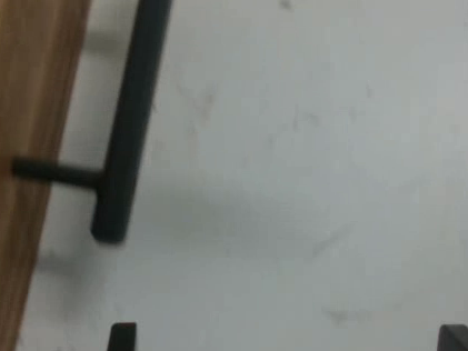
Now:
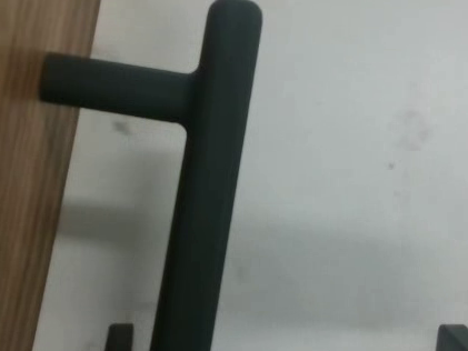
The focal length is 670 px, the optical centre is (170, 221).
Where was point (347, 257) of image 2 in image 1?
[437, 82]
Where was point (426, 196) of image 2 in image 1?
out of view
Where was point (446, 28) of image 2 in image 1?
out of view
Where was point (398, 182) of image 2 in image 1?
out of view
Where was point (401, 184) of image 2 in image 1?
out of view
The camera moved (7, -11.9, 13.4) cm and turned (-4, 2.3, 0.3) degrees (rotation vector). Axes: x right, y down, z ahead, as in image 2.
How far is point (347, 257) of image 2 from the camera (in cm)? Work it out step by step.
Same point in image 1: (437, 82)
Lens distortion: small
With the camera's turn undone = (437, 82) rotated by (4, -2.3, -0.3) degrees = (410, 34)
Disparity in y = 34 - 257 = -223 px
Pixels from centre = 34 - 221 = -187 px
Depth = (focal length * move down - pixels from centre * move ahead) / disparity = (670 * (-11.9) - (-187) * 13.4) / (-223) = (-7973 - (-2505.8)) / (-223) = -5467.2 / (-223) = 24.5 cm
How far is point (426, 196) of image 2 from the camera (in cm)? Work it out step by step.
Same point in image 1: out of view, so can't triangulate
Depth ≈ 25.0 cm
